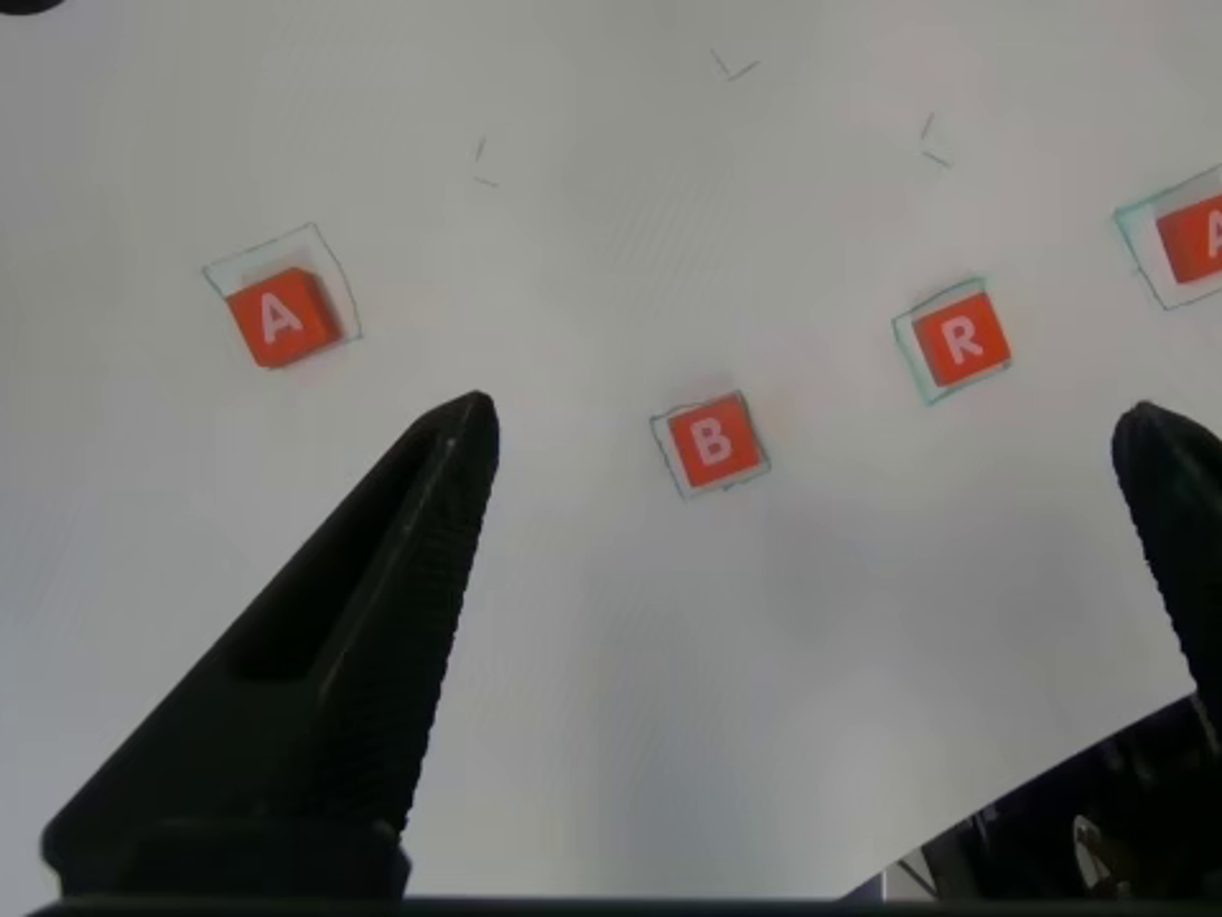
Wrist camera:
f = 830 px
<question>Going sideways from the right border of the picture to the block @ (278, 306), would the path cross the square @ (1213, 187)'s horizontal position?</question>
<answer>yes</answer>
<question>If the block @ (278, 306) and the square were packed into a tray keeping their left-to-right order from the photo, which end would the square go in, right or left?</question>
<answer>right</answer>
